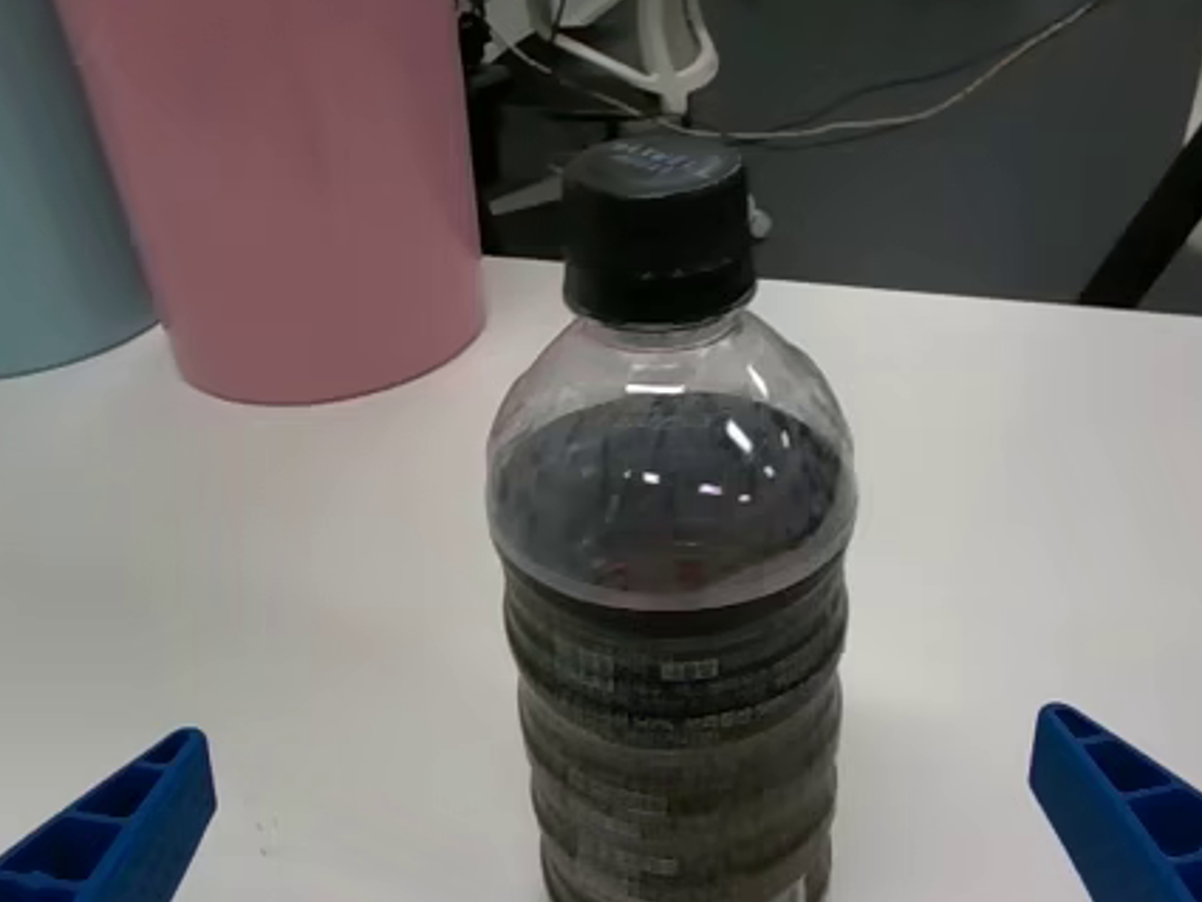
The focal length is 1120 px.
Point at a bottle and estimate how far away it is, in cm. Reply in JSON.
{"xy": [674, 612], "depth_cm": 18.3}
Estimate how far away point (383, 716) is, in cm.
32.4
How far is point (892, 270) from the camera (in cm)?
249.6
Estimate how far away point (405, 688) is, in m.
0.334
